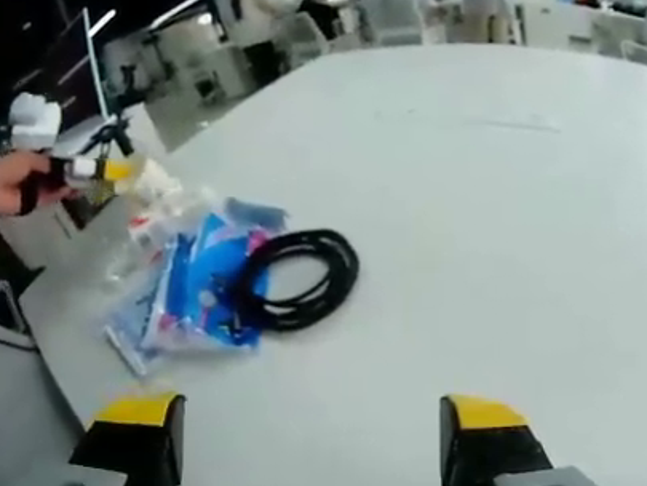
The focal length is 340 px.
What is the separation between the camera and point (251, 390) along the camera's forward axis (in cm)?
22.3

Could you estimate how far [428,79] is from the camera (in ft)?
2.04

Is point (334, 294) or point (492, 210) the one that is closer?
point (334, 294)

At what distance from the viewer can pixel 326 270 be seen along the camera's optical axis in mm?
283

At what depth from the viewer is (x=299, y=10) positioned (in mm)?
2504

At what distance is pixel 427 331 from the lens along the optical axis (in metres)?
0.23

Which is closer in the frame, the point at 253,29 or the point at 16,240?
the point at 16,240

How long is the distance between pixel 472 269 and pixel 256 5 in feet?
10.74

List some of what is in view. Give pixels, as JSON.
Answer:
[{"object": "black cable", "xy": [296, 274]}]

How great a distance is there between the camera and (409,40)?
7.486 ft

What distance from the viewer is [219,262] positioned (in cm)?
29.6

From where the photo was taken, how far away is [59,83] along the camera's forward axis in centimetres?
53.0

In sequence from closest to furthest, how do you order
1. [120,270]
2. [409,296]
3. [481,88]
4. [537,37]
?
[409,296] → [120,270] → [481,88] → [537,37]

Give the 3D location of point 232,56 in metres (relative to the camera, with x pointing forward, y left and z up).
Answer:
(3.442, 1.043, 2.190)

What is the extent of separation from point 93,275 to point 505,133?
60.6 centimetres

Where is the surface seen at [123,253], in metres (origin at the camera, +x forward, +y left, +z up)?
(0.416, 0.279, -0.016)

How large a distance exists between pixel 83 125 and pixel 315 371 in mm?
678

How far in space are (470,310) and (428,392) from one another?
2.73 inches
